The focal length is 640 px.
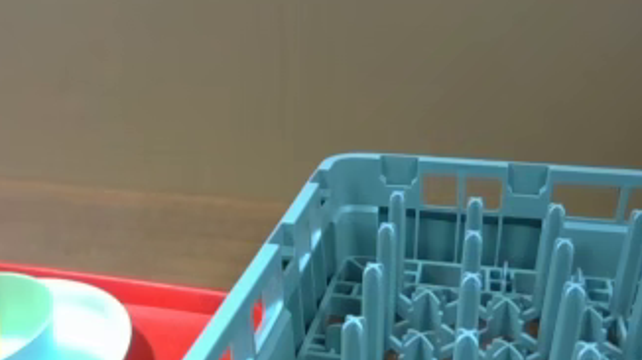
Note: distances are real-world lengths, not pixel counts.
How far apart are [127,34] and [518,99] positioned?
0.38 m

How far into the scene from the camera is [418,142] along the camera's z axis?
609mm

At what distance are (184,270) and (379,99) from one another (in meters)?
0.24

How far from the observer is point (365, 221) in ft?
1.61

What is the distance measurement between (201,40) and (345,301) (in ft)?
1.02

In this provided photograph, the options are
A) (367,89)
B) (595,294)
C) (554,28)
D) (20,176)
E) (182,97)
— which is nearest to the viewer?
(595,294)

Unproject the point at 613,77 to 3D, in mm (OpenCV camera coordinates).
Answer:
(253, -88, 547)

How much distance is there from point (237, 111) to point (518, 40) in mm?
274

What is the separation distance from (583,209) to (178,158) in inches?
15.98

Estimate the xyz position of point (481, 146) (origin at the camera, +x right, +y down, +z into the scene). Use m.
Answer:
(0.151, -0.031, 0.595)

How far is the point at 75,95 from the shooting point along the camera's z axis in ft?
2.25

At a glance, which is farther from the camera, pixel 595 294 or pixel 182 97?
pixel 182 97

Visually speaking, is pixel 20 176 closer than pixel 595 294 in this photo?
No

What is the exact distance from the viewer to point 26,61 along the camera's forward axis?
26.98 inches

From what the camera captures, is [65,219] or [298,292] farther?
[65,219]

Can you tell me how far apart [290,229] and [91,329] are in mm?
163

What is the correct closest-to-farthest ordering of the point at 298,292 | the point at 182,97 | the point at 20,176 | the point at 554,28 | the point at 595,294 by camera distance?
the point at 298,292 < the point at 595,294 < the point at 554,28 < the point at 182,97 < the point at 20,176

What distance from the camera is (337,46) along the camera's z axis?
59.8 centimetres

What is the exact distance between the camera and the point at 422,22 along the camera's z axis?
57.2 centimetres

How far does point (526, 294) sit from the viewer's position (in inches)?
18.02

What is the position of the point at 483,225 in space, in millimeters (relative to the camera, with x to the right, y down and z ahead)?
(124, 35, 478)

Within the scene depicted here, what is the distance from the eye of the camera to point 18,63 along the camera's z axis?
0.69 meters

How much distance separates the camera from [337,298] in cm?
45.3
